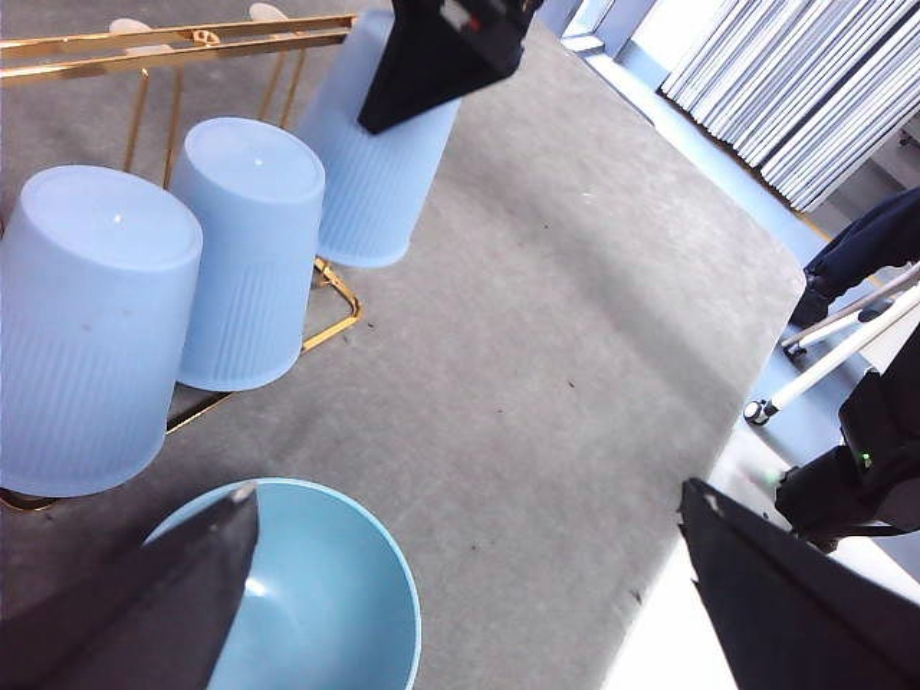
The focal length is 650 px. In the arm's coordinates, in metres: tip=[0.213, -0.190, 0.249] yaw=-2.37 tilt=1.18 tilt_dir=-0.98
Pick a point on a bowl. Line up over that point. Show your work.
Bowl: pixel (311, 590)
Spot straight below the gripper: below the image
Error right in the image ≈ 0.007 m
Error up in the image ≈ 0.072 m
Image right, in the arm's axes = (cos(yaw), sin(yaw)) = (cos(-2.37), sin(-2.37)) = (-0.717, -0.697)
Image up, in the arm's axes = (-sin(yaw), cos(yaw)) = (0.697, -0.717)
Move = error right * image right + error up * image up = 0.007 * (-0.717, -0.697) + 0.072 * (0.697, -0.717) = (0.045, -0.057) m
Target = tip + move = (0.213, -0.190) + (0.045, -0.057) = (0.258, -0.247) m
Distance to move = sqrt(0.045^2 + (-0.057)^2) = 0.073 m
Lined up before moving (within 0.02 m)? 0.073 >= 0.02, so no
